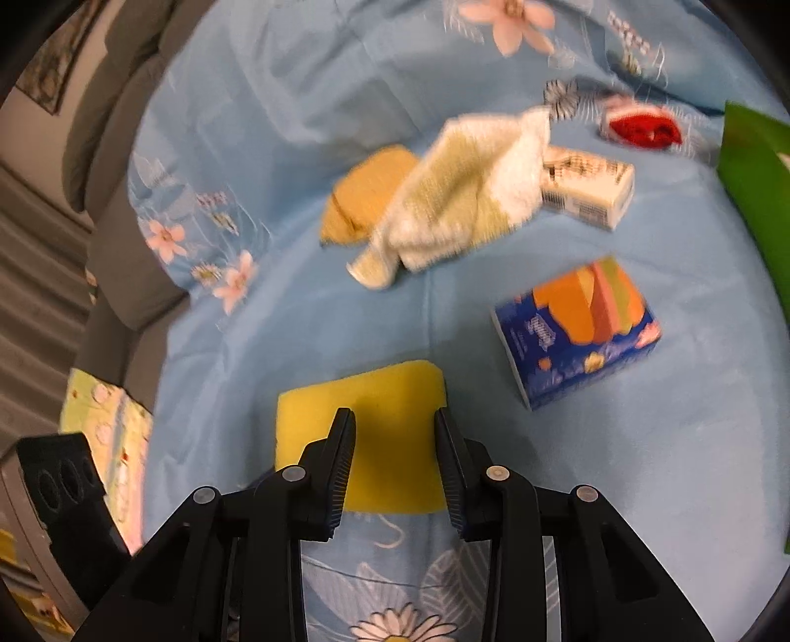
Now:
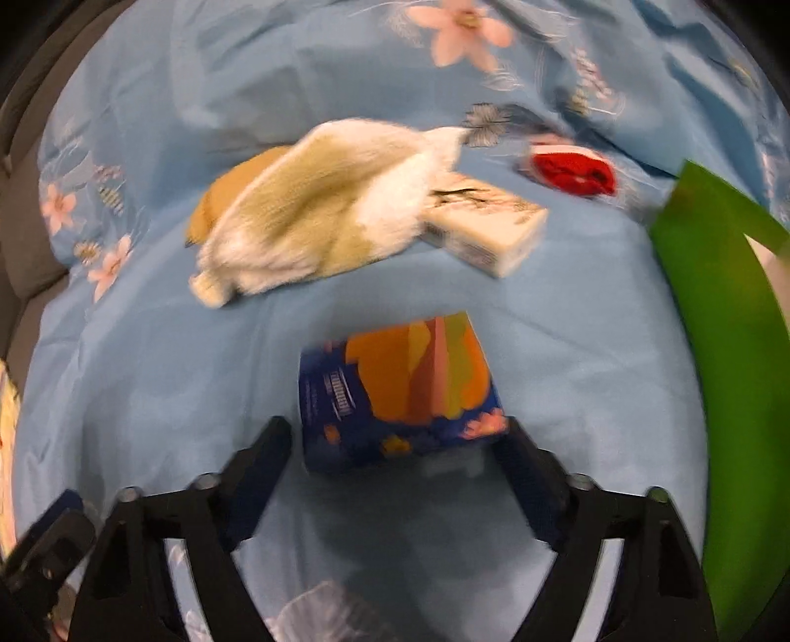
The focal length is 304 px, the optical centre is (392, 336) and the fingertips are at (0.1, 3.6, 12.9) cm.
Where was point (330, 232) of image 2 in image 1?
[472, 210]
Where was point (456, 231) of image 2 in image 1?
[570, 195]
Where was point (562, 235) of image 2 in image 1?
[649, 186]
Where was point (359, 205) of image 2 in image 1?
[490, 185]
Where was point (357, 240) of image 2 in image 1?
[496, 213]
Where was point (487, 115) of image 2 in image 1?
[559, 90]
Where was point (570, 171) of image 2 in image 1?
[641, 130]
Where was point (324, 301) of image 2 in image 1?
[481, 267]
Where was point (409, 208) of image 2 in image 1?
[531, 181]
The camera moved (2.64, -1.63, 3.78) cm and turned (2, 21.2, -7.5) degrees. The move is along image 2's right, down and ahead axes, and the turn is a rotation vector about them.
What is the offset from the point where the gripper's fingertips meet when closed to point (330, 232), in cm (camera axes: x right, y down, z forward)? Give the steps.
In image 1: (472, 210)
Lens distortion: too large to triangulate
Estimated depth ≈ 15.1 cm
Right of the camera ≈ -3.3 cm
Down from the camera ≈ -5.5 cm
From the fingertips = (right, down, depth) − fingertips = (-3.3, -5.5, 15.1) − (0.1, 3.6, 12.9) = (-3.4, -9.1, 2.2) cm
Between the fingers? no
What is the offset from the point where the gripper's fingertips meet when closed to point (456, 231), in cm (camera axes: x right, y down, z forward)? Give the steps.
In image 1: (570, 195)
Lens distortion: too large to triangulate
Estimated depth ≈ 14.9 cm
Right of the camera ≈ 3.3 cm
Down from the camera ≈ -5.5 cm
From the fingertips = (right, down, depth) − fingertips = (3.3, -5.5, 14.9) − (0.1, 3.6, 12.9) = (3.2, -9.1, 2.0) cm
Between the fingers? no
